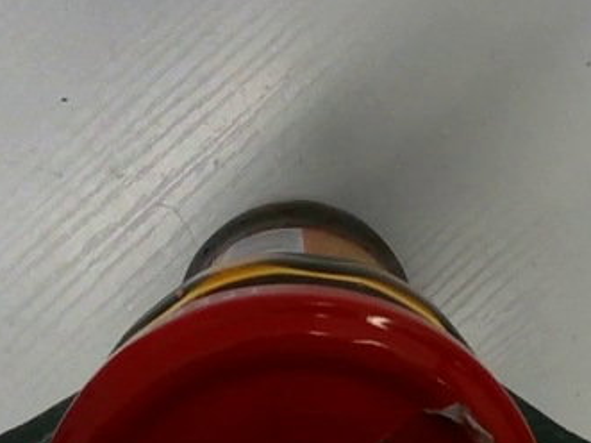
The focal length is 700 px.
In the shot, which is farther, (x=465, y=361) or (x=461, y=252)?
(x=461, y=252)

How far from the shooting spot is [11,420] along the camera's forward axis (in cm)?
21.7

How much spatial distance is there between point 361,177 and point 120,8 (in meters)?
0.082

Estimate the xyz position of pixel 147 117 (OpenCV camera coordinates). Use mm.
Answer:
(-42, -29, 206)

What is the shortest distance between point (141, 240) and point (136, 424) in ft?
0.438

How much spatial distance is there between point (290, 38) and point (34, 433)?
0.134 metres

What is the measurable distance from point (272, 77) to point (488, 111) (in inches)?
2.48

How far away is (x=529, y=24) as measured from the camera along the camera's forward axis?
0.662 feet

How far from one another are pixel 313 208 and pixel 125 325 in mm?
67

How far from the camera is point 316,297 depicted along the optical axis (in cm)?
8.2

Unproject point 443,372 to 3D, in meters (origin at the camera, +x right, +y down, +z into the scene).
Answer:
(0.018, 0.018, 0.080)

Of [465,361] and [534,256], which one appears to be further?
[534,256]

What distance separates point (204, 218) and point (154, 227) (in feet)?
0.049

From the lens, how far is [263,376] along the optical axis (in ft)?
0.262

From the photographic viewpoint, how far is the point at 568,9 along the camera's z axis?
201mm

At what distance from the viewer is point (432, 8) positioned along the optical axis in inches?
7.94

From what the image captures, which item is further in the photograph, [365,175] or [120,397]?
[365,175]

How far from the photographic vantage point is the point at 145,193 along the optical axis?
0.208m

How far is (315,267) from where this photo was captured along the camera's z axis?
0.103 metres

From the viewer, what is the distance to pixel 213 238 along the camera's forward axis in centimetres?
20.7

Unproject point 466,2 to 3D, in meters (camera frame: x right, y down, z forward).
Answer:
(0.048, -0.061, 0.201)
